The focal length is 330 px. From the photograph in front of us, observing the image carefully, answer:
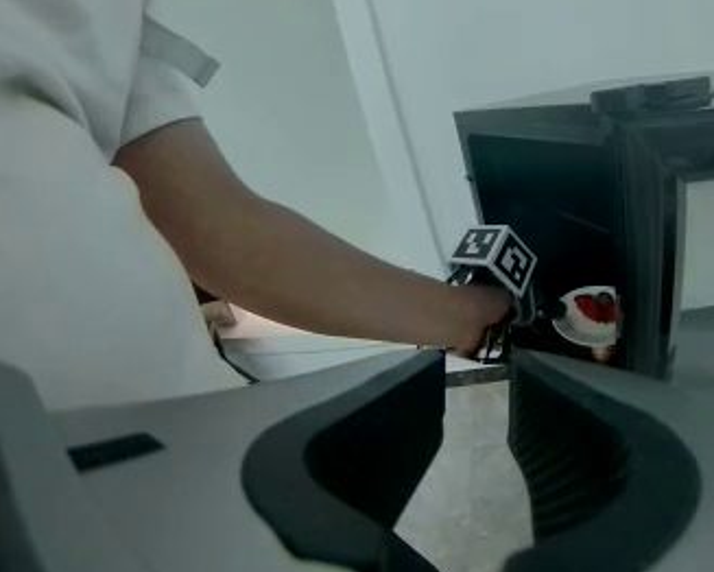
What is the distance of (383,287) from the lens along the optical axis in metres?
0.326

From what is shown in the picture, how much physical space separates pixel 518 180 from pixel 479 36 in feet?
1.753

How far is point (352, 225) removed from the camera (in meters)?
1.240

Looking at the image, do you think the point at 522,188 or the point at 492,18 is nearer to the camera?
the point at 522,188

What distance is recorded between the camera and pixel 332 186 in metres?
1.180

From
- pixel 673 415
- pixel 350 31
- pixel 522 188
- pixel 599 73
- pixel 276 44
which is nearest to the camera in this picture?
pixel 673 415

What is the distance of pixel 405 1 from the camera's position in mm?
679

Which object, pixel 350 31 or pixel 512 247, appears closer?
pixel 512 247

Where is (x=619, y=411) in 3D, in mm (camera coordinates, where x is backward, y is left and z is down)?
(-62, -56, 34)

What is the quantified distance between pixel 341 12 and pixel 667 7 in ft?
3.003

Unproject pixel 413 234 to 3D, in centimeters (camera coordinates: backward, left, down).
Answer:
(-104.8, -17.5, -16.0)

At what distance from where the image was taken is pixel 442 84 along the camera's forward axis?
2.500 feet

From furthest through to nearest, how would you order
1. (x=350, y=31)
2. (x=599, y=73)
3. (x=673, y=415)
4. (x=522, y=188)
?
(x=350, y=31), (x=599, y=73), (x=522, y=188), (x=673, y=415)

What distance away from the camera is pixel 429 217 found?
3.260ft

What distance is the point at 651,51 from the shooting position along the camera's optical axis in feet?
1.490

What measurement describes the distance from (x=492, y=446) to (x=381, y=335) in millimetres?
986

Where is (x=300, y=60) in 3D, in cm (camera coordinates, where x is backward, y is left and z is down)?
(-97.4, 23.9, -71.5)

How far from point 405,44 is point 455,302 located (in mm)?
771

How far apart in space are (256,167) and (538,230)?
1092 mm

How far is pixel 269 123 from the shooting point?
114.0 cm

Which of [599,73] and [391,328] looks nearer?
[391,328]

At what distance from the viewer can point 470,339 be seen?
363mm

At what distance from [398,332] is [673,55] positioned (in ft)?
3.112
